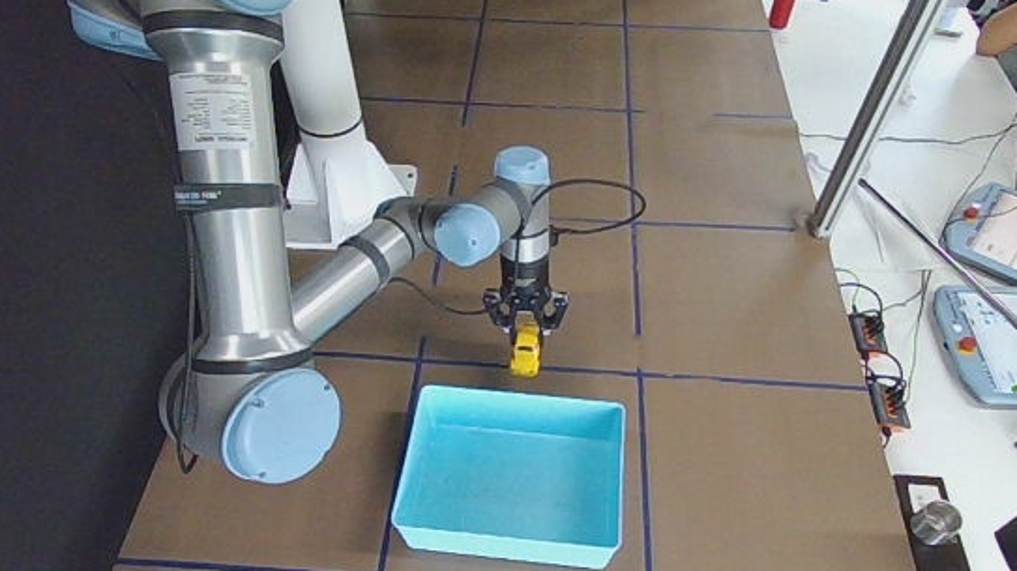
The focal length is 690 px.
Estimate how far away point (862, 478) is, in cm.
111.8
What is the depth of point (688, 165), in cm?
157.8
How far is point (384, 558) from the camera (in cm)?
104.0
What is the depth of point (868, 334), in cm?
137.7
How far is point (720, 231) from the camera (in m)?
1.453
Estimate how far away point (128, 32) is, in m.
0.638
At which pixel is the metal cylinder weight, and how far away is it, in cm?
(939, 521), 109.5 cm
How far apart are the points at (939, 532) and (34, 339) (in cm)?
136.5
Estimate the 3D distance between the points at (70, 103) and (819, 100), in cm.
178.5
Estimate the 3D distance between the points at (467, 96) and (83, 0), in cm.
118.8
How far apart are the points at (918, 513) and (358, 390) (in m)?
0.942
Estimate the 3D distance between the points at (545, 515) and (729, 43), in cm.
149.0
